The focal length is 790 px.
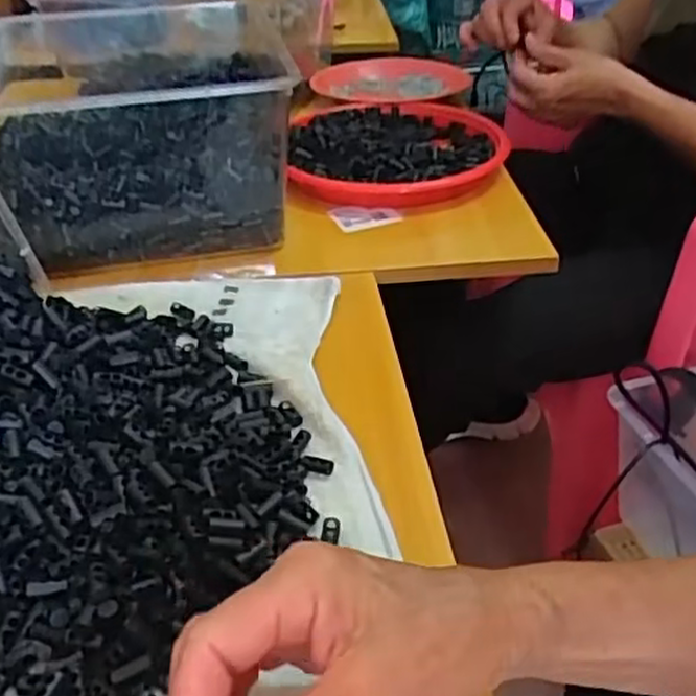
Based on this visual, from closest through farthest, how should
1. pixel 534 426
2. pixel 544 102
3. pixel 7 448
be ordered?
1. pixel 7 448
2. pixel 544 102
3. pixel 534 426

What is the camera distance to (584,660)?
0.972 ft

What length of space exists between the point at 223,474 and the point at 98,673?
11.5cm

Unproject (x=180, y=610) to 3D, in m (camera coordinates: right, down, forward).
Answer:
(-0.076, 0.120, 0.360)

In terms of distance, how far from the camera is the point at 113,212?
2.057 ft

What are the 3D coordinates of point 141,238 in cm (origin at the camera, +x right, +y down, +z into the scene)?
(-16.6, -8.7, 65.0)

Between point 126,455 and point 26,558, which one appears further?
point 126,455

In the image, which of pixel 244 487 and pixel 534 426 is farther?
pixel 534 426

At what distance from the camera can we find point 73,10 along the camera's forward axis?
2.875ft

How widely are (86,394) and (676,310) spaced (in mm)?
543

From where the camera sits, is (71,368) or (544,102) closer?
(71,368)

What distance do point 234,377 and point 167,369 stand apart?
0.141 feet

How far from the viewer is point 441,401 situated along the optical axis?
928mm

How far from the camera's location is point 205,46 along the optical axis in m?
1.316

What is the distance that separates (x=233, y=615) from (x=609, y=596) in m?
0.147

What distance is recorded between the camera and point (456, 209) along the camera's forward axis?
2.457ft

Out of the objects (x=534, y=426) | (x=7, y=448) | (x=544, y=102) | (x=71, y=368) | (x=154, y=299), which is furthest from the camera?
(x=534, y=426)

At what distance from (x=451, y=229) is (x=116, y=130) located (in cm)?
33.9

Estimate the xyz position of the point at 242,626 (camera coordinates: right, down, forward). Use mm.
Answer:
(-35, 94, 263)

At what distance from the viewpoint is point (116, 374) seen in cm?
48.8

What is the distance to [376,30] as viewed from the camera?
67.41 inches

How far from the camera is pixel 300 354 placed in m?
0.549

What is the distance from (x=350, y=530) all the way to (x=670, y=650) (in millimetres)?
177
